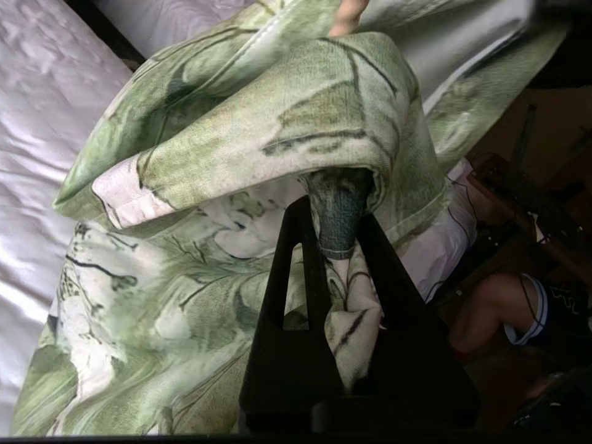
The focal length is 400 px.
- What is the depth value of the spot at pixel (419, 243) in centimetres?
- 112.4 centimeters
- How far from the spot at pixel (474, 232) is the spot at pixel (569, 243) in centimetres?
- 32.5 centimeters
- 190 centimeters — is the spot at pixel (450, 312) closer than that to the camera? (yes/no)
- Yes
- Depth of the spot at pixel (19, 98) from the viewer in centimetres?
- 59.3 centimeters
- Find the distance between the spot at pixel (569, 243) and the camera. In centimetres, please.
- 100.0 centimeters
